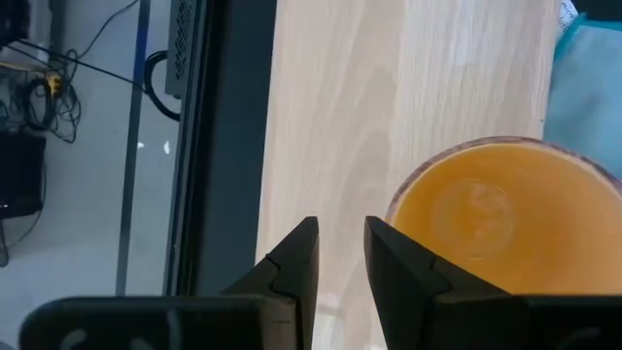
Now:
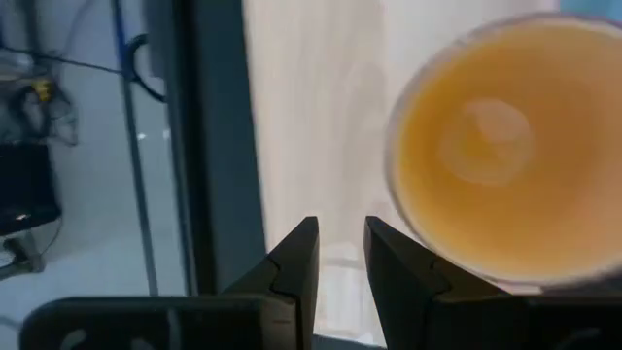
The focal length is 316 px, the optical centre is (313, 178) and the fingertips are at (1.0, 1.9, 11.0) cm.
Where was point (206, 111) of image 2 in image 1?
[217, 139]
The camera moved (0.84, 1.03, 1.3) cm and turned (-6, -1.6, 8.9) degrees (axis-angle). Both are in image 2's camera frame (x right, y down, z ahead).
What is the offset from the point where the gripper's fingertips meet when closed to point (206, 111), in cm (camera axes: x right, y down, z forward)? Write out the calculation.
Same point in image 1: (217, 139)
Lens distortion: small
With the camera's turn undone = (217, 139) rotated by (6, 1.6, -8.9) degrees = (218, 120)
Disparity in x = 218 - 206 = 12 px
Pixels from centre = 218 - 313 = -95 px
Depth = (focal length * move right - pixels from centre * move ahead) / disparity = (316 * 0.84 - (-95) * 1.3) / 12 = (265.44 - (-123.5)) / 12 = 388.94 / 12 = 32.4 cm
Right of the camera = (x - centre x) * depth / focal length = (206 - 313) * 32.4 / 316 = -11.0 cm
Down from the camera = (y - centre y) * depth / focal length = (111 - 178) * 32.4 / 316 = -6.9 cm
Offset = (right, down, depth) - fingertips = (-11.0, -6.9, 32.4) - (1.0, 1.9, 11.0) = (-12.0, -8.8, 21.4) cm
If I closed now, would that point be between the fingertips? no
